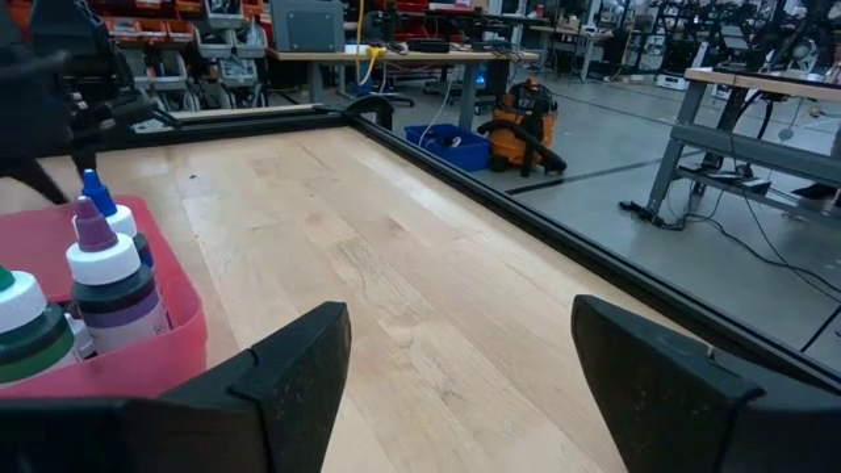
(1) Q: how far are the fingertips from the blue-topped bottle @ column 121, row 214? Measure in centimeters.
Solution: 20.9
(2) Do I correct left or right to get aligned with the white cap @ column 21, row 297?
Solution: left
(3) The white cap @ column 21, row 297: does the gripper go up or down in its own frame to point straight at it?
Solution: down
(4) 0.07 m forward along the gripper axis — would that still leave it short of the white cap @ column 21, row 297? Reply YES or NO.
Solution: NO
